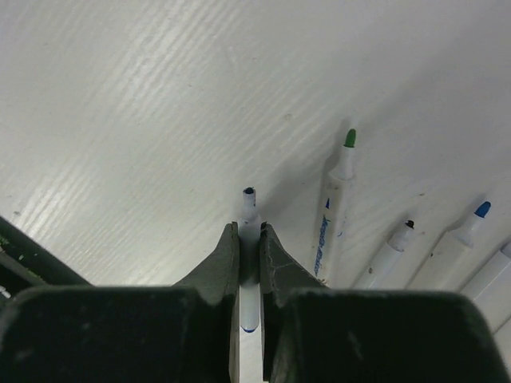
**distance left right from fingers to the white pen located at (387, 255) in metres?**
Right by 0.065 m.

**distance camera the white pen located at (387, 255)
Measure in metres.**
About 0.148 m.

